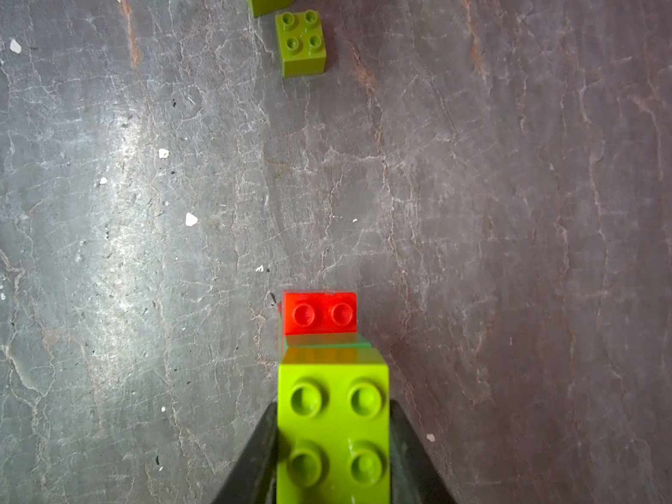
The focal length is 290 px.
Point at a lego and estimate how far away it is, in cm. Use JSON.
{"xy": [300, 38], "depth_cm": 20.4}
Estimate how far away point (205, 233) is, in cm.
21.1
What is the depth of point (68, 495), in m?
0.20
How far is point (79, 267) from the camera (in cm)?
19.9
